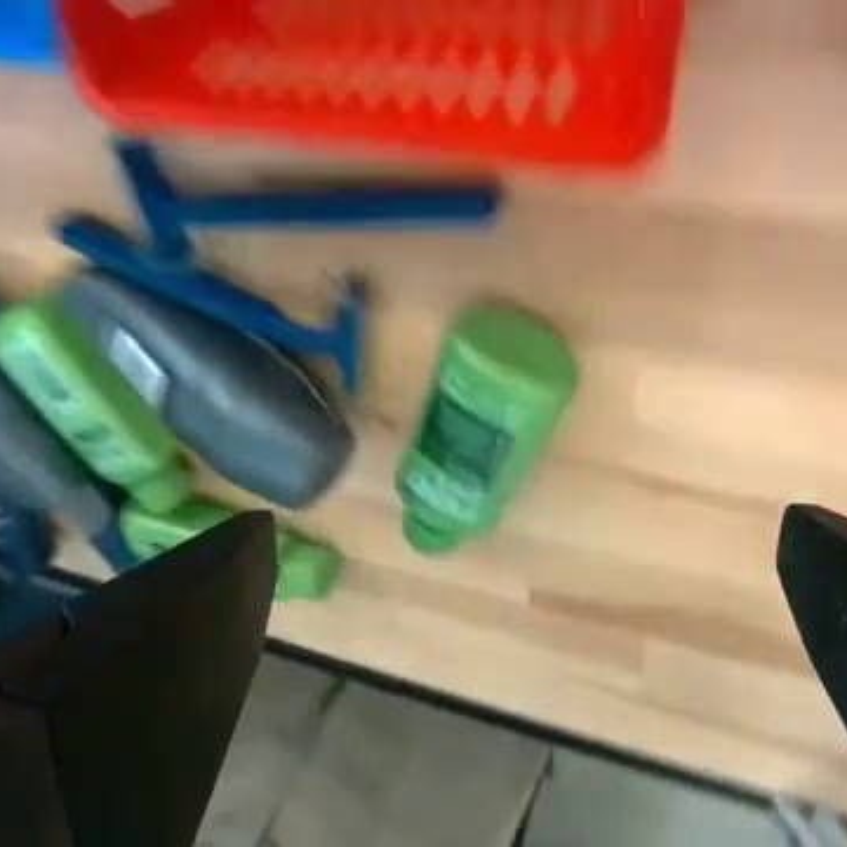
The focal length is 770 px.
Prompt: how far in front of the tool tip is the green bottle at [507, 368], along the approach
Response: I'd say 100 mm.

